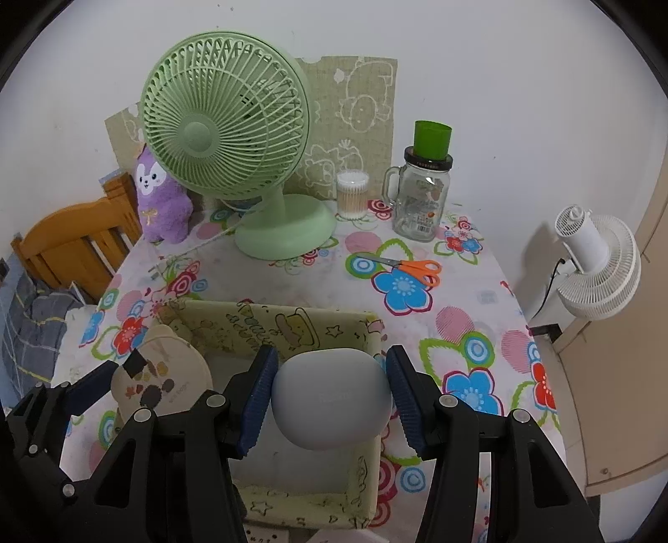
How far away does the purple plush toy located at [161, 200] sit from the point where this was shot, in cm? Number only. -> 37.0
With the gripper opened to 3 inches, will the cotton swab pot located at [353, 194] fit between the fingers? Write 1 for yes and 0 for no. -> 1
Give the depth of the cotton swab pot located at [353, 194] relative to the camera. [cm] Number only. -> 40.6
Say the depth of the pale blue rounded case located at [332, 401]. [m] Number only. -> 0.103
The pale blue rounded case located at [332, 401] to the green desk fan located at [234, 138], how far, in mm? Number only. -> 236
